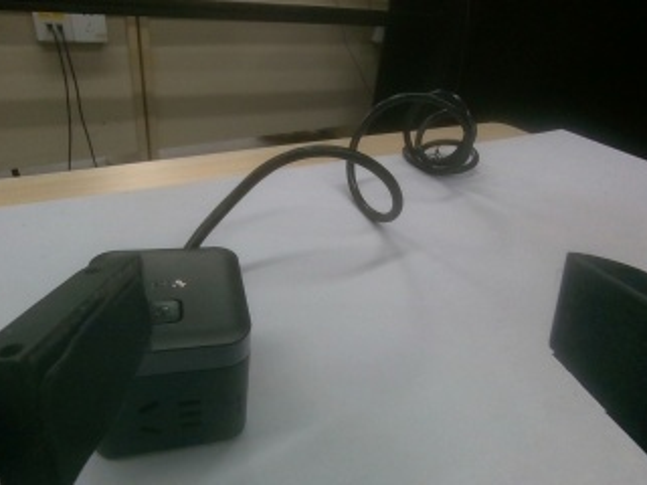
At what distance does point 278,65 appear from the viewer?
151.8cm

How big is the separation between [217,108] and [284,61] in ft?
0.94

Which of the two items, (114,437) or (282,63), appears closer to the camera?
(114,437)

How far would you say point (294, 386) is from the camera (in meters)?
0.21

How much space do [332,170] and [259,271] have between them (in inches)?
6.76

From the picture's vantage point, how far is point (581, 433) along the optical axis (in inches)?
8.08

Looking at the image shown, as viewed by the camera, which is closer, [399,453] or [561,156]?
[399,453]

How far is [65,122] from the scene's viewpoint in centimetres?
121.9

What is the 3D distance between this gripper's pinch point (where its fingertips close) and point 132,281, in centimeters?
5.2

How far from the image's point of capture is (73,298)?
70mm

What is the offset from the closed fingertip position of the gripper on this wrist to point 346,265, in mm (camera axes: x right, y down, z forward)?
(10, 8, 179)

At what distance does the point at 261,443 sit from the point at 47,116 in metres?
1.32

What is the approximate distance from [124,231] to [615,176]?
509 millimetres

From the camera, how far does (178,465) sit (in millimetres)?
167

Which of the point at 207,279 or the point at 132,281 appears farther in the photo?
the point at 207,279

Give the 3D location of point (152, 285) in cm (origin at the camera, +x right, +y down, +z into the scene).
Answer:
(-6.5, 1.7, 16.4)

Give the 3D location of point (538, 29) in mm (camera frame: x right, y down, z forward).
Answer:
(530, -527, 1099)

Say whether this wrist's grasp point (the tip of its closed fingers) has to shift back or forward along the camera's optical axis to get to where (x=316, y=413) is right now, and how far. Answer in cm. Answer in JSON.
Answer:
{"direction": "forward", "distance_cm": 8.2}

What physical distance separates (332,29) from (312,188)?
1384 millimetres

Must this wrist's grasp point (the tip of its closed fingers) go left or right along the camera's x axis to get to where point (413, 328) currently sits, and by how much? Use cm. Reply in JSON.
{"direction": "right", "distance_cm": 4.6}

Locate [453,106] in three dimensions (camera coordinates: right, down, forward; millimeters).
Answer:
(117, -123, 401)

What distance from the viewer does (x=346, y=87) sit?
1725mm

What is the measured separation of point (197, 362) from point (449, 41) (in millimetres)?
1452

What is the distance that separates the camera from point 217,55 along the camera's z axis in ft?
4.55

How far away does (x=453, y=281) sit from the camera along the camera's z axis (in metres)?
0.29

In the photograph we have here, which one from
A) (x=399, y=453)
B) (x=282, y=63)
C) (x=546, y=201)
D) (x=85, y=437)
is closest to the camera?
(x=85, y=437)

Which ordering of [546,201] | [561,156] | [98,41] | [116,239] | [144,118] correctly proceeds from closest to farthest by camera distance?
[116,239] < [546,201] < [561,156] < [98,41] < [144,118]
